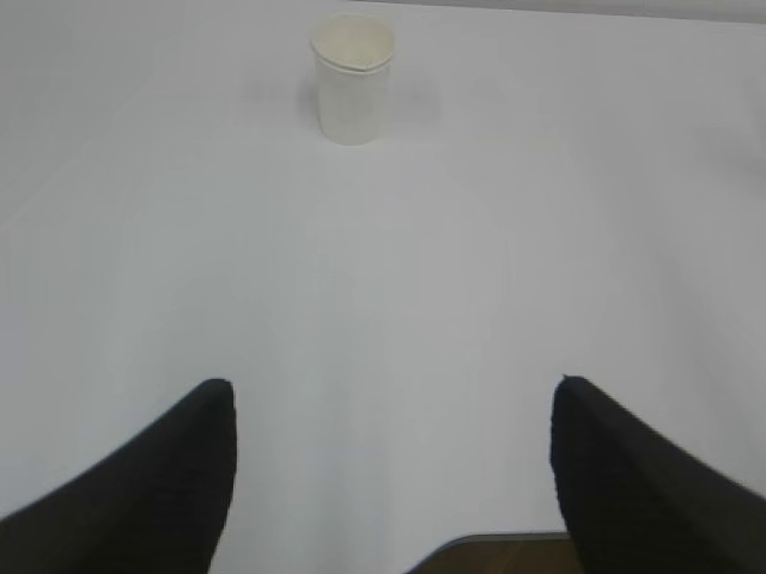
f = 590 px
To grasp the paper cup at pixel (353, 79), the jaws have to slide left.
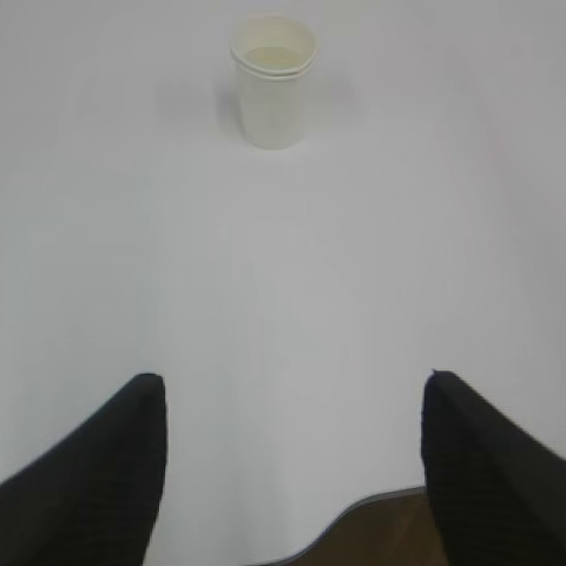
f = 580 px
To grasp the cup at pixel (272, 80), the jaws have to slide left.
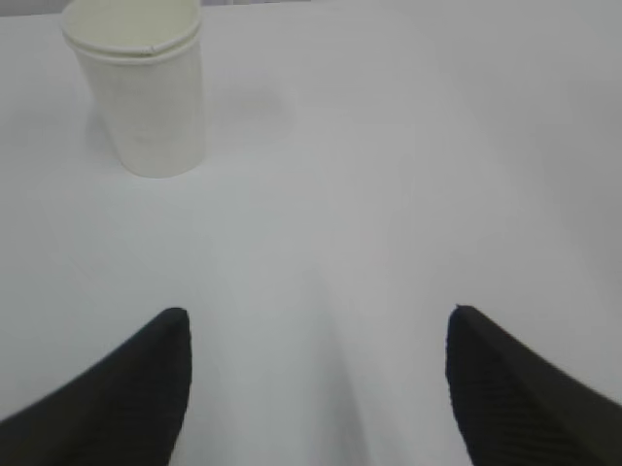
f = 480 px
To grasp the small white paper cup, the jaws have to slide left.
